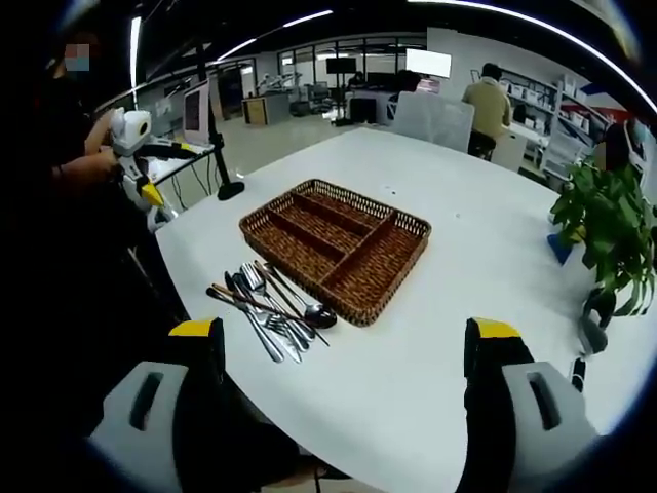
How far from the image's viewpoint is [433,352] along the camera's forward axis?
27.6 cm

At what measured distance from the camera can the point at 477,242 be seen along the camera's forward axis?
481mm

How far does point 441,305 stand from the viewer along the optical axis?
1.141ft

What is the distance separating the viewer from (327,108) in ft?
16.650

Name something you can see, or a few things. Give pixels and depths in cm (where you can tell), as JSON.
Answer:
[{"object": "potted green plant", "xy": [606, 226]}, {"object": "brown wicker tray", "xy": [359, 313], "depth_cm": 29.7}, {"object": "black stand", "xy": [218, 154]}]

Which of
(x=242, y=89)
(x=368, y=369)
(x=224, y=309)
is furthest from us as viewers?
(x=242, y=89)

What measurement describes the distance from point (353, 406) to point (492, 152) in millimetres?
3042

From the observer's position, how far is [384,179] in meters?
0.694

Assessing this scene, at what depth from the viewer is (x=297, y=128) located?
13.351ft

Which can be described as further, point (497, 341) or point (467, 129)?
point (467, 129)

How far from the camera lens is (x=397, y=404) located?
0.214 metres

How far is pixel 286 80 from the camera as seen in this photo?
4714 millimetres

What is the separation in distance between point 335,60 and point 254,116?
236.5 cm

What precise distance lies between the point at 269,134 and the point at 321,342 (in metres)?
4.388

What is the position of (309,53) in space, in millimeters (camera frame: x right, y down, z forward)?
(-833, -4865, 4506)

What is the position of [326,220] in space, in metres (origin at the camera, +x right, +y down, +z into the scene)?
(-0.030, -0.023, 0.513)

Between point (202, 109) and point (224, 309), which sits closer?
point (224, 309)

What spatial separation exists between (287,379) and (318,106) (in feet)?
19.359
